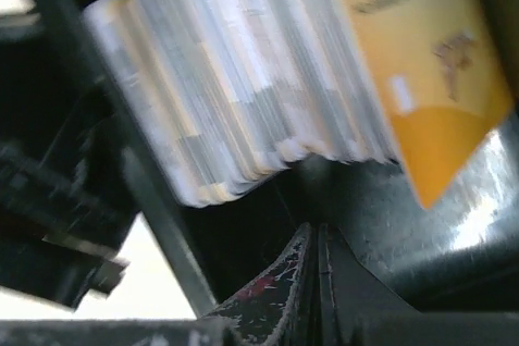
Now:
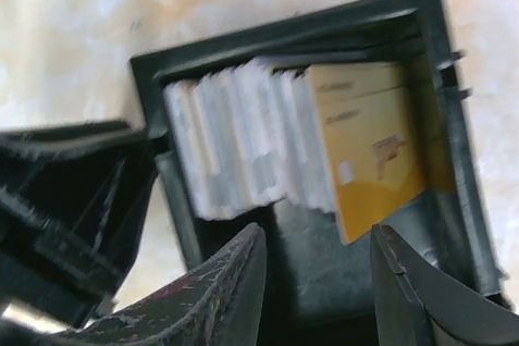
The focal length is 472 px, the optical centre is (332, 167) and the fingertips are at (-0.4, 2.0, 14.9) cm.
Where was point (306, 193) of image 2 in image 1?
[344, 139]
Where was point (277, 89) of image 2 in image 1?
out of view
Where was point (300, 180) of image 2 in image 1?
[331, 118]
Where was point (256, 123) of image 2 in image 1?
[240, 37]
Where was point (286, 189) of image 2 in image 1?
[311, 139]
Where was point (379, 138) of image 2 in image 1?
[440, 37]
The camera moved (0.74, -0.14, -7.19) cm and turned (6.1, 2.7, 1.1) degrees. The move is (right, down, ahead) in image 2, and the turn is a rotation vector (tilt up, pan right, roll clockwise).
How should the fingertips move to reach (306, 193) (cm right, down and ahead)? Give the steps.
Same point in image 1: (344, 139)
Lens distortion: small
With the camera's turn undone = (344, 139) rotated by (-6.1, -2.7, -1.1) degrees = (322, 189)
Shift in x = 322 - 306 = 16 px
Pixels from centre = 322 - 332 = -10 px
Depth = (focal length * move right - pixels from centre * move ahead) / shift = (472 * 0.74 - (-10) * (-7.19)) / 16 = (349.28 - 71.9) / 16 = 277.38 / 16 = 17.3 cm
Right of the camera = (x - centre x) * depth / focal length = (306 - 332) * 17.3 / 472 = -1.0 cm
Down from the camera = (y - centre y) * depth / focal length = (193 - 167) * 17.3 / 472 = 1.0 cm
From the fingertips = (right, down, depth) - fingertips = (-1.0, 1.0, 17.3) - (-0.4, 2.0, 14.9) = (-0.6, -1.0, 2.4) cm
Between the fingers? no
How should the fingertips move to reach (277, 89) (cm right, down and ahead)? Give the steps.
Same point in image 1: out of view, so can't triangulate
Depth ≈ 17.7 cm
Right of the camera = (x - centre x) * depth / focal length = (277 - 332) * 17.7 / 472 = -2.1 cm
Down from the camera = (y - centre y) * depth / focal length = (89 - 167) * 17.7 / 472 = -2.9 cm
From the fingertips = (right, down, depth) - fingertips = (-2.1, -2.9, 17.7) - (-0.4, 2.0, 14.9) = (-1.7, -4.9, 2.8) cm
Between the fingers? no
